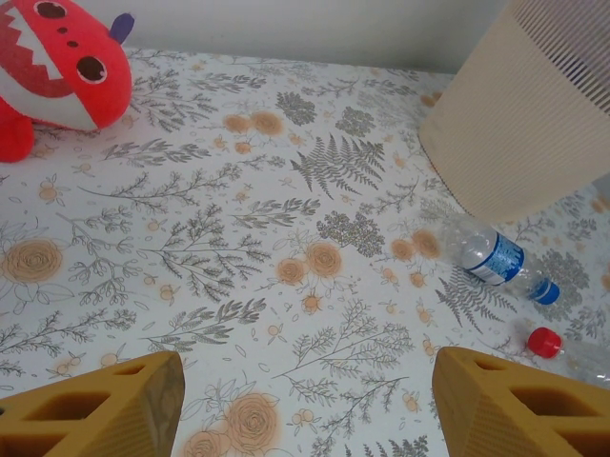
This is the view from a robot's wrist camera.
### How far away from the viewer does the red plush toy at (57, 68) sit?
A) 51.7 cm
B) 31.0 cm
B

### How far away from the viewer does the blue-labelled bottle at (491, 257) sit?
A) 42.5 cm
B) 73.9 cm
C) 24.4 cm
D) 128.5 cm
A

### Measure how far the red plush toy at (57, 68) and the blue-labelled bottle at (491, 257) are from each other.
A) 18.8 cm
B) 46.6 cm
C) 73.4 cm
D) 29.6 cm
B

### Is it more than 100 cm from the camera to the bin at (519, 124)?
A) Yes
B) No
B

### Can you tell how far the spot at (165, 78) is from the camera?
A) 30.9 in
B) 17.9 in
B

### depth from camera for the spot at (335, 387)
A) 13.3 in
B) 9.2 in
A

